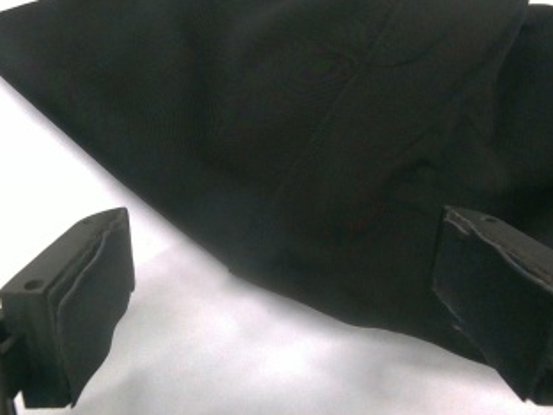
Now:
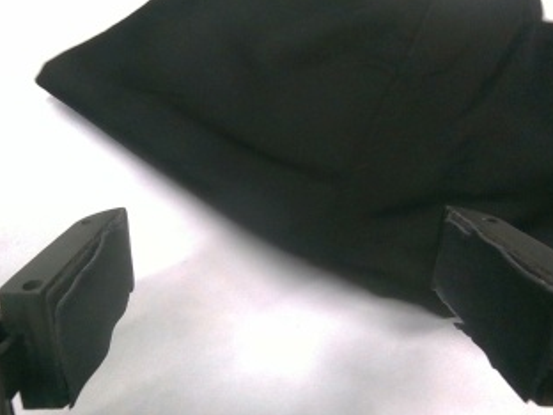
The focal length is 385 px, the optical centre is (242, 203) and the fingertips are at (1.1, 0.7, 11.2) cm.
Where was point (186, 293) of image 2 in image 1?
[159, 292]
